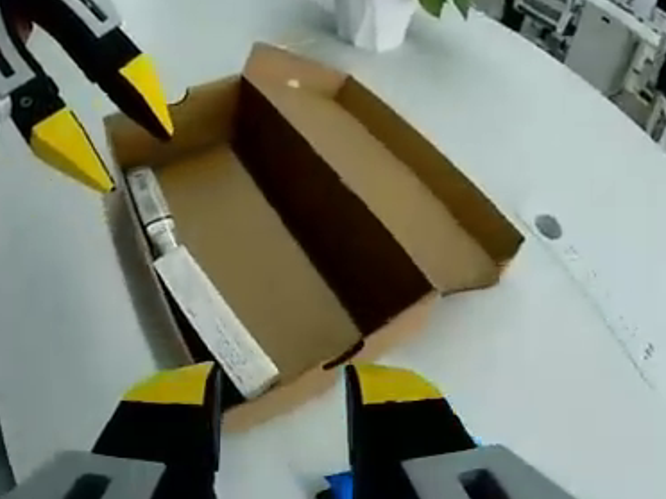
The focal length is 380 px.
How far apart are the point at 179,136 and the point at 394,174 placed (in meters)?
0.230

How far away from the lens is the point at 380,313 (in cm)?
29.7

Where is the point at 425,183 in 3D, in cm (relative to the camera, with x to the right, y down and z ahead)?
(10.2, -7.1, 40.3)

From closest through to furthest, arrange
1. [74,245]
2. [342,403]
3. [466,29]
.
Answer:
[342,403] < [74,245] < [466,29]

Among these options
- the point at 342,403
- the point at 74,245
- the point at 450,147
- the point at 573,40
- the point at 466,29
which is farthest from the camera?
the point at 573,40

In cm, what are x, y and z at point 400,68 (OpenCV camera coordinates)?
(12.2, -30.3, 58.3)

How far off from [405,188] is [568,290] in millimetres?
225

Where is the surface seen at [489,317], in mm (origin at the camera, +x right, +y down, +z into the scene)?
(150, 68, 337)

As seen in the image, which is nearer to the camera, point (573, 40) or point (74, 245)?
point (74, 245)

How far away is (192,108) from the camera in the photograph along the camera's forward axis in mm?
347

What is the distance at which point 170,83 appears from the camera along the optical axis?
486 millimetres

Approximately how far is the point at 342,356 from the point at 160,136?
163 millimetres

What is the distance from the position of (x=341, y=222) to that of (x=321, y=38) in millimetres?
481

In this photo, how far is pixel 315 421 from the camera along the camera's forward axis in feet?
0.875

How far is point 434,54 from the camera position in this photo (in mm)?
639

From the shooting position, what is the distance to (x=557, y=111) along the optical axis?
0.591 meters

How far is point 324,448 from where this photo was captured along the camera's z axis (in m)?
0.256

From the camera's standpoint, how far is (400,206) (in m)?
0.313

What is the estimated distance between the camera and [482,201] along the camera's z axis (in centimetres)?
36.0

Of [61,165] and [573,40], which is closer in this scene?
[61,165]

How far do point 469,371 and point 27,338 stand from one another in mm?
393

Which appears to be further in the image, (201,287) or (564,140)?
(564,140)

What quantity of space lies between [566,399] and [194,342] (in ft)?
1.100
